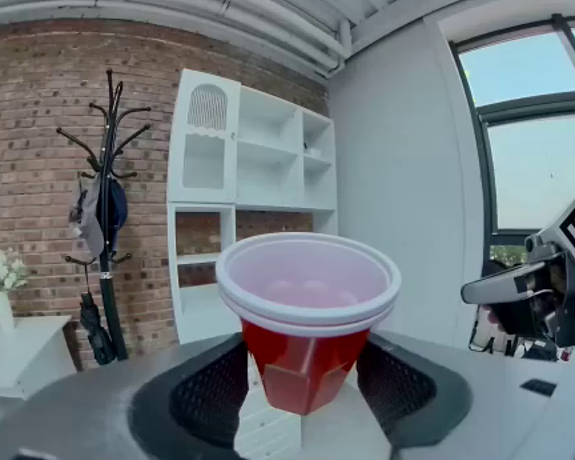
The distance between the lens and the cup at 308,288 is 9.6 centimeters.
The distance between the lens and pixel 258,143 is 102.4 centimeters.
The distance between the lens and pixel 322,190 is 138.8 centimeters.
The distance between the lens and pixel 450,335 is 92.2 centimeters.
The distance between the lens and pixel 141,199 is 97.5 centimeters.
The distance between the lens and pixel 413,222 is 116.0 centimeters.
